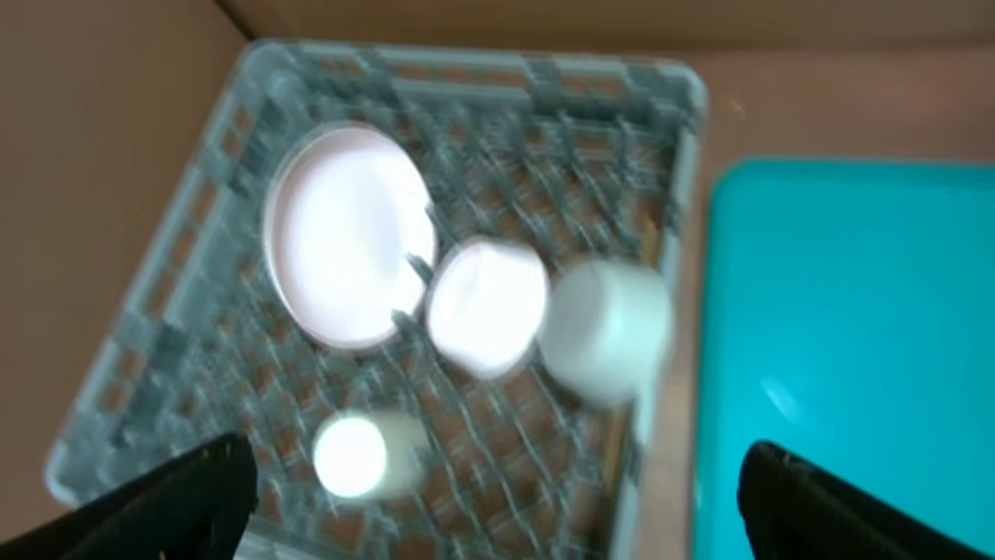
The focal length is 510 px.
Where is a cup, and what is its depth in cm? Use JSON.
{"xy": [607, 336], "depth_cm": 35.2}
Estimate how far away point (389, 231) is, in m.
0.471
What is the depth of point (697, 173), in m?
0.521
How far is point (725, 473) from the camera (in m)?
0.422
